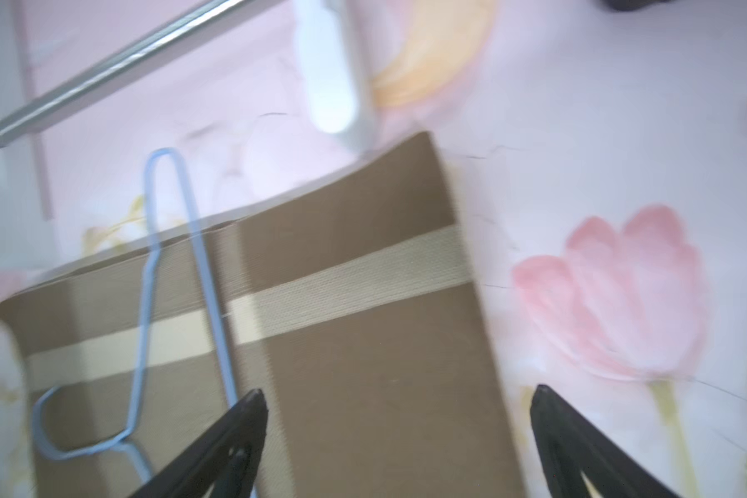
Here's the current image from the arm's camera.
> Would the brown checked cloth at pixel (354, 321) remain out ahead of the end effector after it moves 19 cm forward?
Nope.
> L/R offset to the brown checked cloth from the tips?
3.0 cm left.
